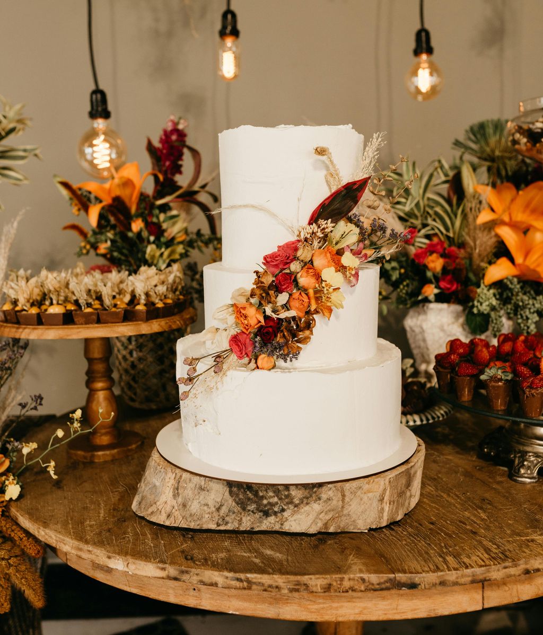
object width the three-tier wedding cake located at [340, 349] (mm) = 230
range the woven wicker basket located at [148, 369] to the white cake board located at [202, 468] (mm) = 468
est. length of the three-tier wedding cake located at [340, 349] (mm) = 400
